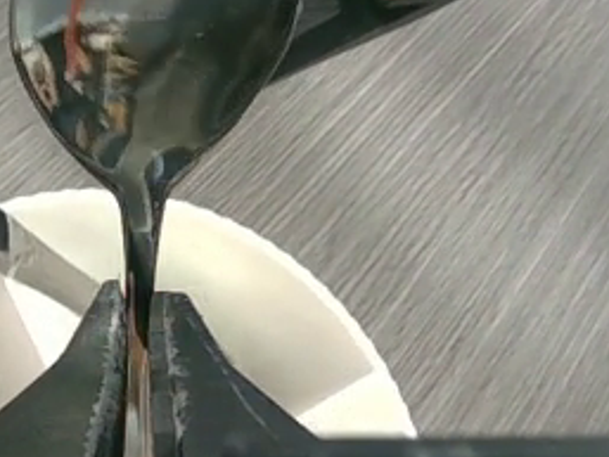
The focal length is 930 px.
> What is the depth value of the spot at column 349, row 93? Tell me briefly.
About 381 mm from the camera.
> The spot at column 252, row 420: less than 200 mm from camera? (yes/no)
yes
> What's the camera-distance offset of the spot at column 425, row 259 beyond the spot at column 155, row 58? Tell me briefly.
Roughly 246 mm farther from the camera.
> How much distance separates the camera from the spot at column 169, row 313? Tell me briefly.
Around 135 mm.
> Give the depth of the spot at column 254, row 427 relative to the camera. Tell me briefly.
Roughly 92 mm.
